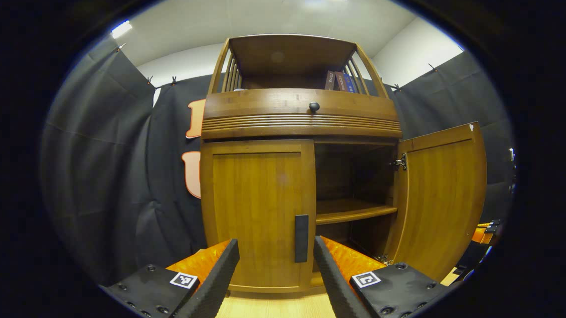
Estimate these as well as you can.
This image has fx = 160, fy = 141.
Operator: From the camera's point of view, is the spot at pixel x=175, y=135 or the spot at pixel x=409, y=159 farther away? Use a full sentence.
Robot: Ranking the spot at pixel x=409, y=159 and the spot at pixel x=175, y=135 by depth, the farther comes out as the spot at pixel x=175, y=135.
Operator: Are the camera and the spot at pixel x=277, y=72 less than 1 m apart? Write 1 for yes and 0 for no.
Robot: 1
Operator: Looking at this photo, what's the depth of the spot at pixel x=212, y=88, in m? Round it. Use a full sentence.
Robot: The estimated depth of the spot at pixel x=212, y=88 from the camera is 0.41 m.
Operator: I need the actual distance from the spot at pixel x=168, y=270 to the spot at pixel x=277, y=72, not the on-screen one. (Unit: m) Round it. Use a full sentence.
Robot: In the real scene, the spot at pixel x=168, y=270 and the spot at pixel x=277, y=72 are separated by 0.99 m, point to point.
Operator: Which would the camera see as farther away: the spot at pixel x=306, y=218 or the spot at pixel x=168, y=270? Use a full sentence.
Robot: Of the two, the spot at pixel x=306, y=218 and the spot at pixel x=168, y=270, the farther is the spot at pixel x=306, y=218.
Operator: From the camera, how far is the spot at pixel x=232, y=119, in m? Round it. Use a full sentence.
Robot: Seen from the camera, the spot at pixel x=232, y=119 lies at a depth of 0.37 m.
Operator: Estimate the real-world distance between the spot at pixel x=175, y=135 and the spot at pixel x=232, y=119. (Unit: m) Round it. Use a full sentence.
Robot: The distance of the spot at pixel x=175, y=135 from the spot at pixel x=232, y=119 is about 0.77 m.
